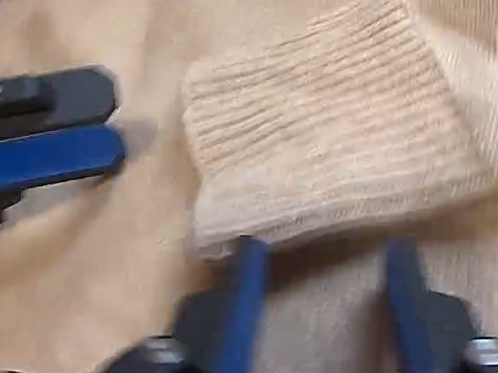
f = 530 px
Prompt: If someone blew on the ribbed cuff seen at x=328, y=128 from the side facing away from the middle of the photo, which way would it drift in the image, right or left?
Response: Left

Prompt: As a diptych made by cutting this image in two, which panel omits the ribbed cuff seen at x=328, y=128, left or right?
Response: Left

